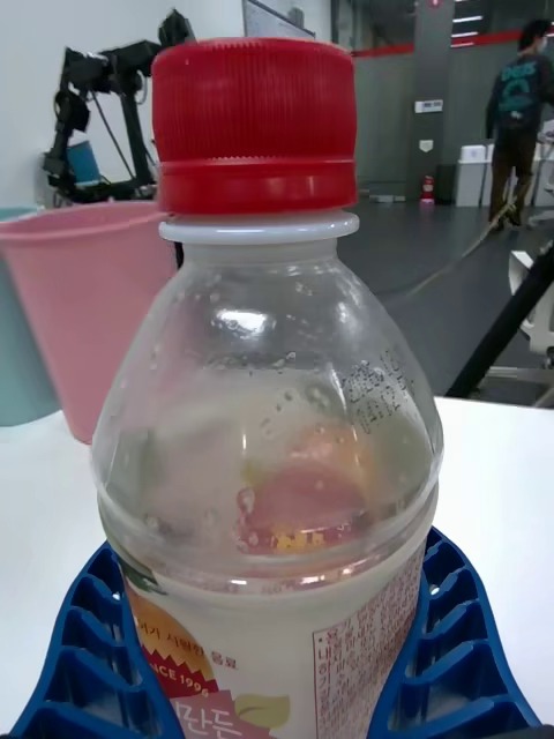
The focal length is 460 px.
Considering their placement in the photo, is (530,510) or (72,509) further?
(72,509)

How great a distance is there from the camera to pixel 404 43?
571.0 cm

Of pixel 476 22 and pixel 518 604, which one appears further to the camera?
pixel 476 22

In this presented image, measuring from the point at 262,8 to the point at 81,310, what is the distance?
367.6cm

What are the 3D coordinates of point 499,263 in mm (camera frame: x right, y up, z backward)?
(1793, 866, -3568)

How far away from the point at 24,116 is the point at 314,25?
15.857 ft

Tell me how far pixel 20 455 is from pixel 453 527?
1.400 ft

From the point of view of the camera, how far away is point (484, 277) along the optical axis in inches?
130.80

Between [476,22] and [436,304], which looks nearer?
[436,304]

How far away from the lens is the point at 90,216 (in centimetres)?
50.2

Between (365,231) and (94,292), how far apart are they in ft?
16.189

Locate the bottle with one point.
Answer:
[272, 463]

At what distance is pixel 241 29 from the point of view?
11.385 feet

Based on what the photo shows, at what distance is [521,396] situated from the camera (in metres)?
1.793

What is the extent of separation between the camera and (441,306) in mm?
2892

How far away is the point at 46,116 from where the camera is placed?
74.02 inches

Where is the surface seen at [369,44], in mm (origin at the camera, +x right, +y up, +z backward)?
(1287, 4366, -5939)

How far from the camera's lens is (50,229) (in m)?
0.483
